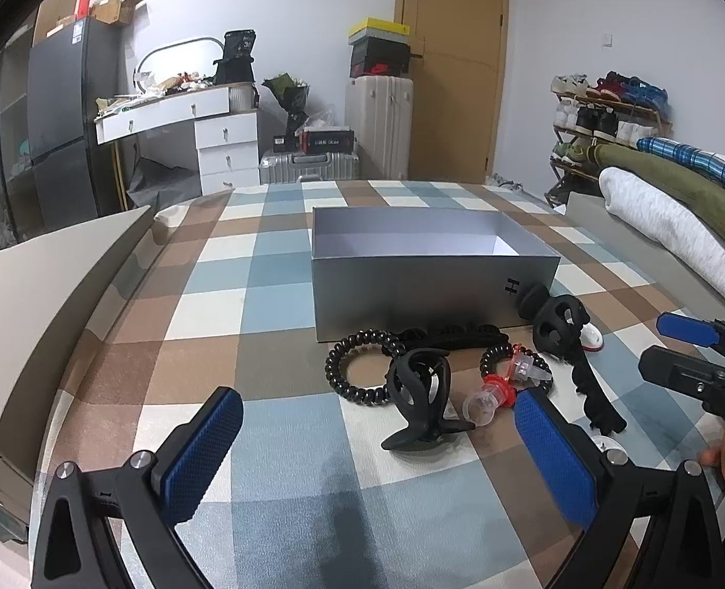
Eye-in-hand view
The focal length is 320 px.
- Tell me how far into the scene the grey box at (430,278) sits, measured from the camera.
- Estimated at 7.8 in.
- What's the range from the camera to the checked bedspread at (285,465)?
- I'd estimate 5.6 in.
- Pick the nearer of pixel (389,575) and pixel (198,378).
- The nearer one is pixel (389,575).
- How far away from the viewer does pixel (519,311) sit?
- Approximately 9.0 in.
- Please compute the straight-line distance between the grey box at (430,278) and the checked bedspread at (285,465).
- Roughly 5.4 in.
